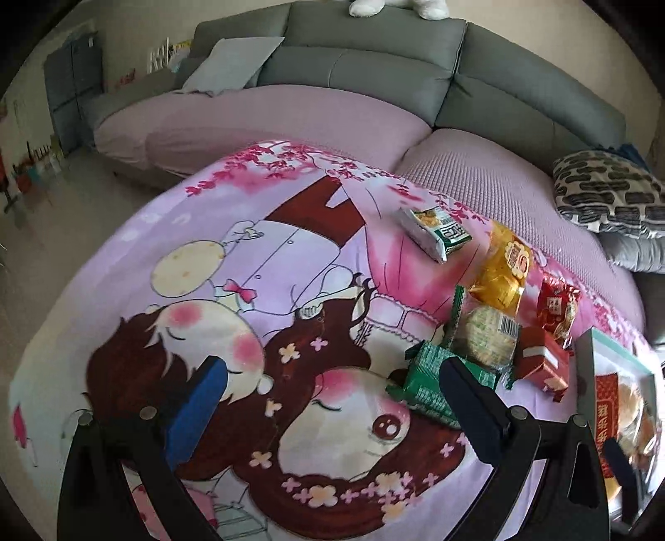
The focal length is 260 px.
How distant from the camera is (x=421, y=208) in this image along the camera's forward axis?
0.287m

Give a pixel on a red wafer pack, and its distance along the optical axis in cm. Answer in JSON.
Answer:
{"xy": [543, 362], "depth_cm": 14.2}

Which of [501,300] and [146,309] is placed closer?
[146,309]

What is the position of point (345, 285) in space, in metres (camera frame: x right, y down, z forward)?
(0.011, -0.001, 0.202)

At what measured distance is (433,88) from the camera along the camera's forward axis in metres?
0.634

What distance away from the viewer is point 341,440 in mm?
141

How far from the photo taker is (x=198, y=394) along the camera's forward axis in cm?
7.9

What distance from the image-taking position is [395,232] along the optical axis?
9.79 inches

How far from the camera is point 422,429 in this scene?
14.7 centimetres

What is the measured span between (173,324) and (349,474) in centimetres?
15.9

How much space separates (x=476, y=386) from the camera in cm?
8.0

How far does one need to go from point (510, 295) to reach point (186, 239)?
30.0cm

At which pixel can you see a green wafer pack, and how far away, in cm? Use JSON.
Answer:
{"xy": [432, 381], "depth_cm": 14.4}

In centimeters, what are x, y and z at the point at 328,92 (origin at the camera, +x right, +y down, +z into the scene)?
(-0.9, -64.8, 67.6)

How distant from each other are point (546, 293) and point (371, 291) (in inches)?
7.27

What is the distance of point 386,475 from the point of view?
0.418ft

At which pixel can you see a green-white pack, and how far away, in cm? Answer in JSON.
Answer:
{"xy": [434, 229], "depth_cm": 22.7}

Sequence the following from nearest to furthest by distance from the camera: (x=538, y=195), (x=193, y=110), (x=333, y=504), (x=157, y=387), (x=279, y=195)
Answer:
(x=333, y=504) → (x=157, y=387) → (x=279, y=195) → (x=538, y=195) → (x=193, y=110)

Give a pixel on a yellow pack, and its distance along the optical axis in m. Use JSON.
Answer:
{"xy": [503, 266], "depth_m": 0.192}

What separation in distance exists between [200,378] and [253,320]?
0.300 ft

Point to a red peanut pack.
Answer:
(557,310)

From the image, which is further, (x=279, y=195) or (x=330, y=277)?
(x=279, y=195)
